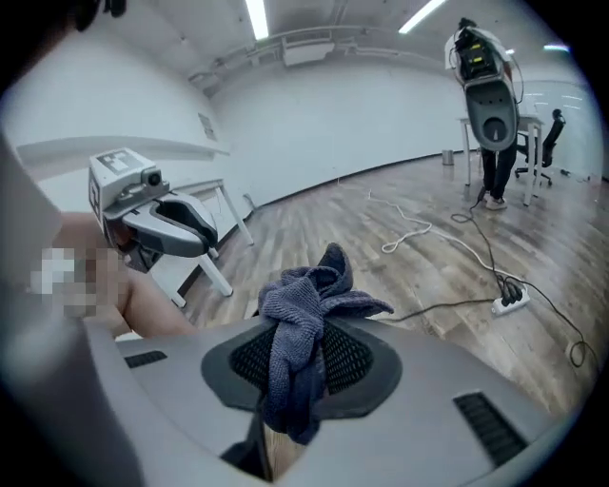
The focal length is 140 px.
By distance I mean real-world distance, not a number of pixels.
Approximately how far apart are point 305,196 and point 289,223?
130.5 centimetres

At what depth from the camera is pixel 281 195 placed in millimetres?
3381

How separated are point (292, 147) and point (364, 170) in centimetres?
180.8

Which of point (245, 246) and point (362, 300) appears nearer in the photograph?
point (362, 300)

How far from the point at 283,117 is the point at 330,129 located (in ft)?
3.578

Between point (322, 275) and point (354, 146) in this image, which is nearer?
point (322, 275)

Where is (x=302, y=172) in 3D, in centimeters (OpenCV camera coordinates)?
(-3.9, -161.8, 316.8)

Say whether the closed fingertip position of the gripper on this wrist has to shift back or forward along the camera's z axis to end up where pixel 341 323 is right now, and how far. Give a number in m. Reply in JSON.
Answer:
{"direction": "back", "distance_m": 0.027}

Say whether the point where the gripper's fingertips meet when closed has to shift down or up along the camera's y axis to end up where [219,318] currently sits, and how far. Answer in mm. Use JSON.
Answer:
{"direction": "down", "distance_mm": 412}

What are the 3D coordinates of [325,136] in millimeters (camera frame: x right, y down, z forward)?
(498, -2372, 2795)

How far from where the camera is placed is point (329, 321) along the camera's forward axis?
0.270ft

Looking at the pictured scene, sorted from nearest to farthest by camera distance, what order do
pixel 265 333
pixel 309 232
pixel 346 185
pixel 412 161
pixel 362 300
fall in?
pixel 265 333 → pixel 362 300 → pixel 309 232 → pixel 346 185 → pixel 412 161

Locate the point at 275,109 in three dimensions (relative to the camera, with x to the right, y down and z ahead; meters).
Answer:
(-0.619, -2.890, 2.459)

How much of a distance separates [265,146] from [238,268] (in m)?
2.899

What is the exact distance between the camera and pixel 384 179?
7.022 ft

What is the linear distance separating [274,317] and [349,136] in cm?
381.8

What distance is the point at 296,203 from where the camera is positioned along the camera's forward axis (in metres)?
2.619

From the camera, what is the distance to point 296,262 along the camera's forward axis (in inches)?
39.78

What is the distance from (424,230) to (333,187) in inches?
86.91

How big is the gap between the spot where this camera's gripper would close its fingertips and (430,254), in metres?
0.851

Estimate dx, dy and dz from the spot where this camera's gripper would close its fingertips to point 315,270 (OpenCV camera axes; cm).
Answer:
(1.6, -3.1, 0.1)

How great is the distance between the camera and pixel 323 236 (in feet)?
3.918

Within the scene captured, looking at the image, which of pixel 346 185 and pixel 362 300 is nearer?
pixel 362 300

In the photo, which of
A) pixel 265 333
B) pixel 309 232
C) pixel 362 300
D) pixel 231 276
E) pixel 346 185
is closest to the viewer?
pixel 265 333

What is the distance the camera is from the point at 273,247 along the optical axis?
1338 millimetres

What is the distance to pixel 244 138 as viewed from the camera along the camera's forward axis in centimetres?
270.7

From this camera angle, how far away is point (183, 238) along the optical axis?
0.112m
